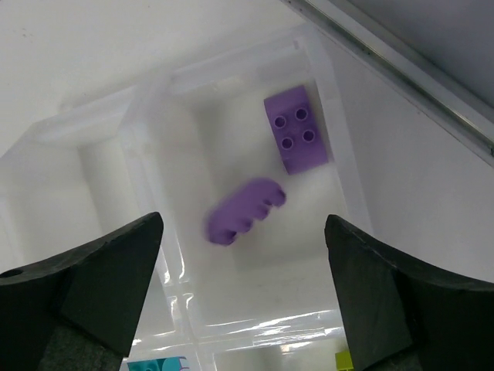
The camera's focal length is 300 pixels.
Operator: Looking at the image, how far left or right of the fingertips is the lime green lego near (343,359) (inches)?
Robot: For the lime green lego near (343,359): 3.1in right.
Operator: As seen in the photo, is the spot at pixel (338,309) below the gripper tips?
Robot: Yes.
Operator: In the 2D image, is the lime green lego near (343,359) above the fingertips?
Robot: No.
